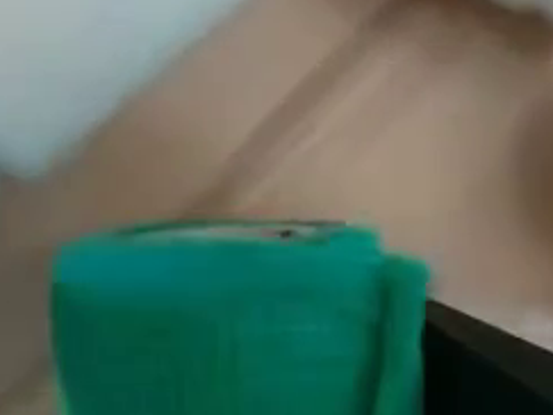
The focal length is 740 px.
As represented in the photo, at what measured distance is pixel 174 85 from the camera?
0.406ft

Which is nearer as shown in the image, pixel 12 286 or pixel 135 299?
pixel 135 299

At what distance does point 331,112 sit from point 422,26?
2.2 cm

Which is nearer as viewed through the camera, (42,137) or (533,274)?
(42,137)

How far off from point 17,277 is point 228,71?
0.050m

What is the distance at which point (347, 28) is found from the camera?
133 mm

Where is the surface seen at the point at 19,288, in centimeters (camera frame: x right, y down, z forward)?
(-4.3, 1.4, 11.8)

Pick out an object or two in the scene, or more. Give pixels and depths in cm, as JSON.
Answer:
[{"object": "white bottle", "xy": [32, 1], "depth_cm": 8.4}, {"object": "green woven roll", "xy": [246, 400], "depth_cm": 8.8}]

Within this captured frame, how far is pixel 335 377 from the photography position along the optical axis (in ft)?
0.296

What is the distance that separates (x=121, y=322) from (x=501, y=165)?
3.30 inches

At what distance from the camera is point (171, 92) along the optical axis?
12.4 centimetres

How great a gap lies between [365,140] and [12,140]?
0.221 feet

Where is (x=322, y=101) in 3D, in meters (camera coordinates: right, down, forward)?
(0.007, -0.018, 0.133)

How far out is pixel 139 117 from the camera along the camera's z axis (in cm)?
12.2

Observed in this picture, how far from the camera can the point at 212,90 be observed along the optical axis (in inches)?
4.96

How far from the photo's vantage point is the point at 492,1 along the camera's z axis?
5.55 inches

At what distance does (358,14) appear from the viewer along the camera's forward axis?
0.437ft
